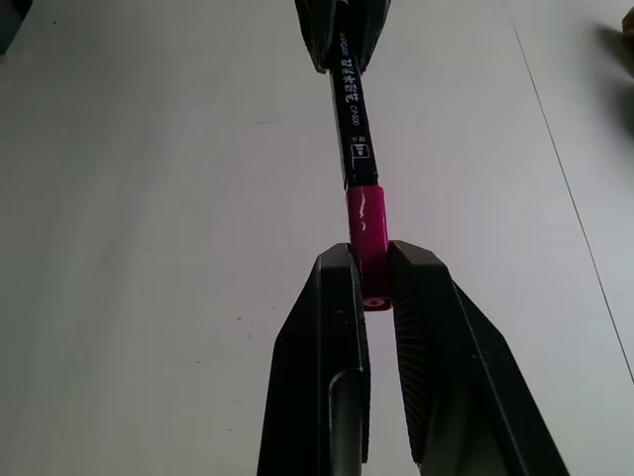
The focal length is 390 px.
Check whether the distance from the camera to the spot at pixel 196,346 is below 10 centimetres. Write 1 for yes and 0 for no.
Answer:
0
I'd like to know the distance between the spot at pixel 348,318 and the spot at pixel 39,28.
Answer:
31.4 centimetres
From the camera, how far is the spot at pixel 39,28?
Answer:
26.1 centimetres
The spot at pixel 364,224 closer than the spot at pixel 461,343? Write 1 for yes and 0 for no.
Answer:
0
Would you say the spot at pixel 348,318 lies more than 3 centimetres from where the camera is? Write 1 for yes and 0 for no.
Answer:
1
